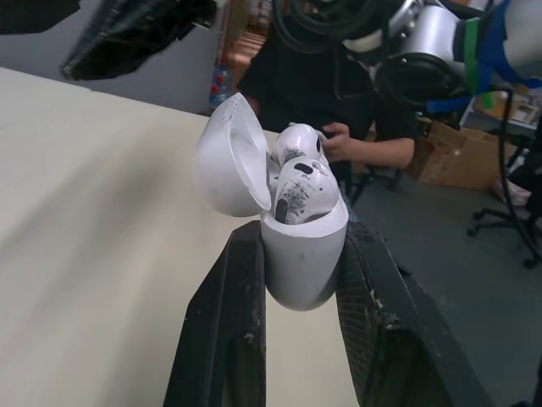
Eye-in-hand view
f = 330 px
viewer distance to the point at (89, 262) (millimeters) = 222
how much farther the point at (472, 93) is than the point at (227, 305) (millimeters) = 208
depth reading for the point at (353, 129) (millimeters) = 867
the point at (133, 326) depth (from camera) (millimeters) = 189
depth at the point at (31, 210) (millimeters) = 253
